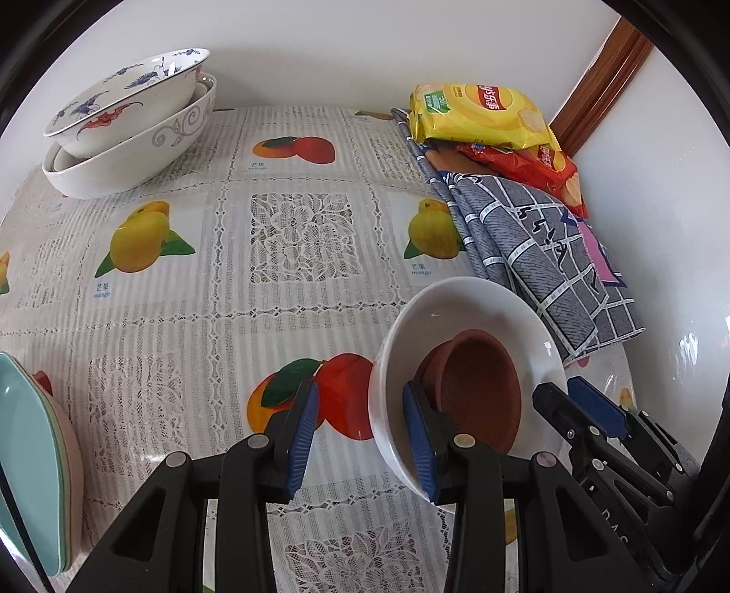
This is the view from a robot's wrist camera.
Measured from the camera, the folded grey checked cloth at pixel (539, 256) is 178 millimeters away.
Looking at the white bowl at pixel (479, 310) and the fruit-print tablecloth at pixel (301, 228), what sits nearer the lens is the white bowl.
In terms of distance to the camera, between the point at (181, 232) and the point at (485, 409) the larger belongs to the point at (181, 232).
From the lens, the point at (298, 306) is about 177 millimeters away.
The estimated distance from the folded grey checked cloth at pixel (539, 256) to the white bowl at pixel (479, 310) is 82 millimeters.
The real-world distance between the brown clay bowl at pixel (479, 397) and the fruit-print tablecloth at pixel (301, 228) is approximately 167 millimeters.
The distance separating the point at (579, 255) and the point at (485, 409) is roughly 247 millimeters.
